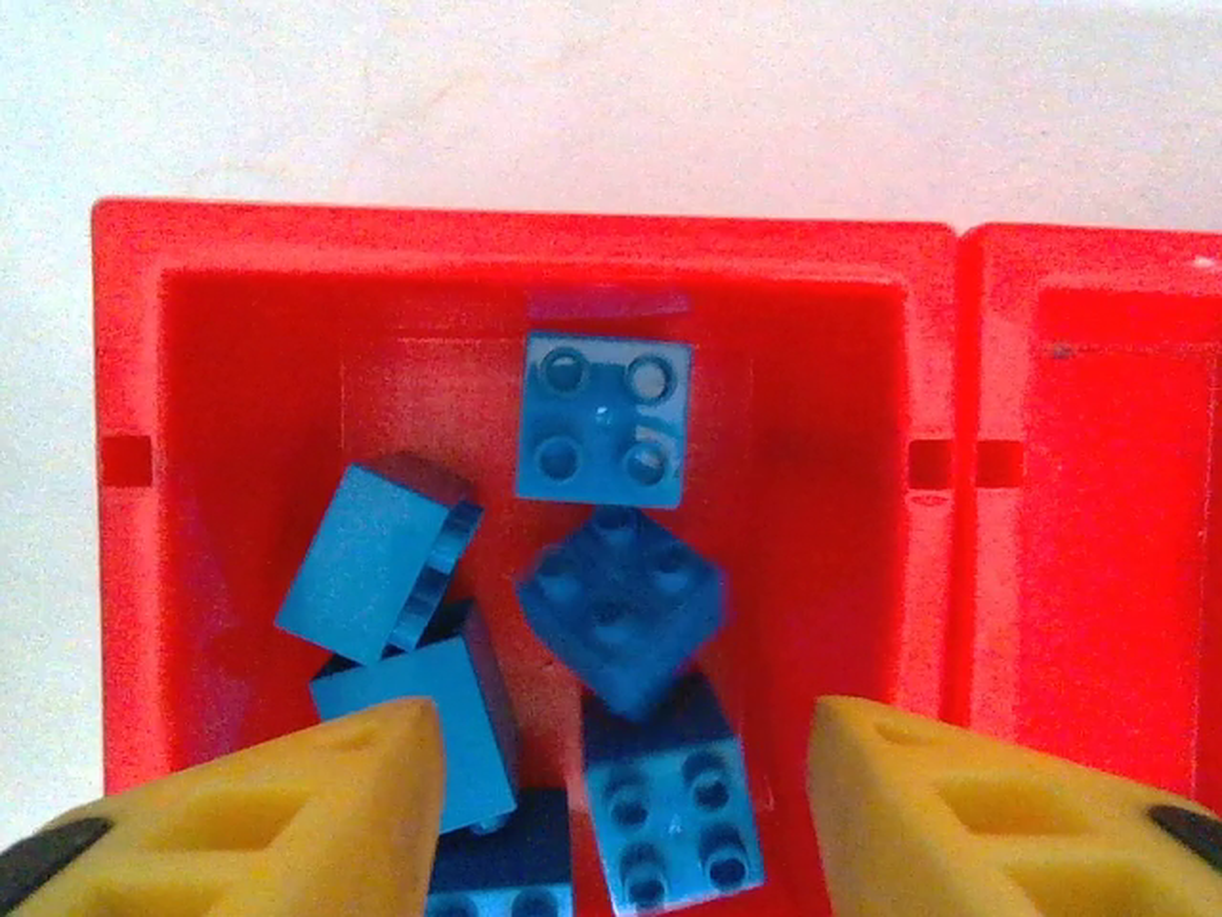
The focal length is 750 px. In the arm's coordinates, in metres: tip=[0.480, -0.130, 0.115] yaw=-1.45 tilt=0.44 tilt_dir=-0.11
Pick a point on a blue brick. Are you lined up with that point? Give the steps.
Blue brick: at (673, 816)
Spot straight below the gripper: (594, 630)
Offset right in the picture ~ 0.014 m
Offset up in the picture ~ -0.035 m
Picture right, in the arm's axes = (cos(yaw), sin(yaw)) = (cos(-1.45), sin(-1.45)) = (0.121, -0.993)
Picture up, in the arm's axes = (-sin(yaw), cos(yaw)) = (0.993, 0.121)
Move = offset right * picture right + offset up * picture up = 0.014 * (0.121, -0.993) + (-0.035) * (0.993, 0.121) = (-0.033, -0.018) m
New position = tip + move = (0.480, -0.130) + (-0.033, -0.018) = (0.447, -0.148) m
Distance to move = sqrt((-0.033)**2 + (-0.018)**2) = 0.038 m
Lined up (within 0.02 m)? 0.038 >= 0.02, so no
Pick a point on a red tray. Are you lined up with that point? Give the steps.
Red tray: at (909, 564)
Spot straight below the gripper: (594, 630)
Offset right in the picture ~ 0.043 m
Offset up in the picture ~ 0.018 m
Picture right, in the arm's axes = (cos(yaw), sin(yaw)) = (cos(-1.45), sin(-1.45)) = (0.121, -0.993)
Picture up, in the arm's axes = (-sin(yaw), cos(yaw)) = (0.993, 0.121)
Move = offset right * picture right + offset up * picture up = 0.043 * (0.121, -0.993) + 0.018 * (0.993, 0.121) = (0.023, -0.041) m
New position = tip + move = (0.480, -0.130) + (0.023, -0.041) = (0.503, -0.171) m
Distance to move = sqrt(0.023**2 + (-0.041)**2) = 0.047 m
Lined up (within 0.02 m)? 0.047 >= 0.02, so no
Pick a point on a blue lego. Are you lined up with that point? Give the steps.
Blue lego: at (604, 400)
Spot straight below the gripper: (594, 630)
Offset right in the picture ~ 0.002 m
Offset up in the picture ~ 0.044 m
Picture right, in the arm's axes = (cos(yaw), sin(yaw)) = (cos(-1.45), sin(-1.45)) = (0.121, -0.993)
Picture up, in the arm's axes = (-sin(yaw), cos(yaw)) = (0.993, 0.121)
Move = offset right * picture right + offset up * picture up = 0.002 * (0.121, -0.993) + 0.044 * (0.993, 0.121) = (0.044, 0.003) m
New position = tip + move = (0.480, -0.130) + (0.044, 0.003) = (0.524, -0.127) m
Distance to move = sqrt(0.044**2 + 0.003**2) = 0.044 m
Lined up (within 0.02 m)? 0.044 >= 0.02, so no
